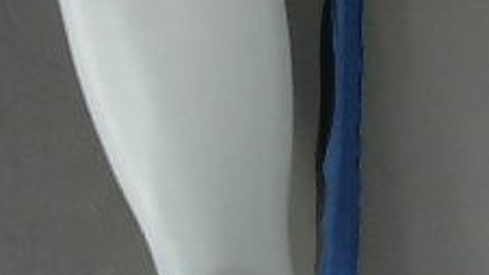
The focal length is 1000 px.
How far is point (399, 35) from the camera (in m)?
0.229
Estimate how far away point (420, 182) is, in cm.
23.5
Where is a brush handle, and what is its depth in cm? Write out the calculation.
Pixel: (165, 48)
Edge pixels: (104, 147), (293, 109)
Apparent size = √((293 − 104)² + (147 − 109)²) = 193 px
Actual size ≈ 3.4 cm
Depth = focal length × actual size ÷ apparent size = 1000 × 3.4 ÷ 193 = 17.6 cm
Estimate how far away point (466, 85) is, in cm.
23.4
